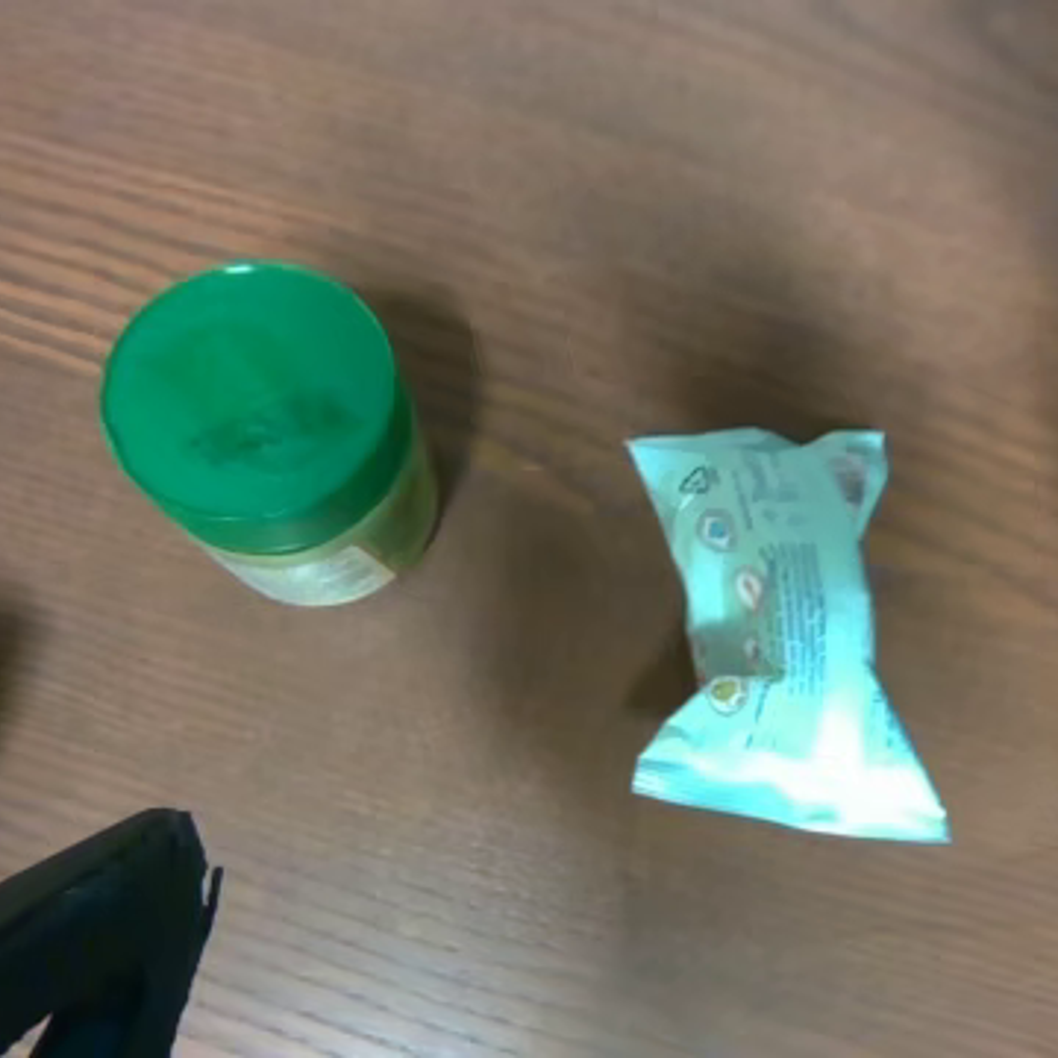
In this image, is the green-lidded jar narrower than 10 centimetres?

Yes.

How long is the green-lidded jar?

9.4 centimetres.

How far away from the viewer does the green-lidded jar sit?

21.6 centimetres.

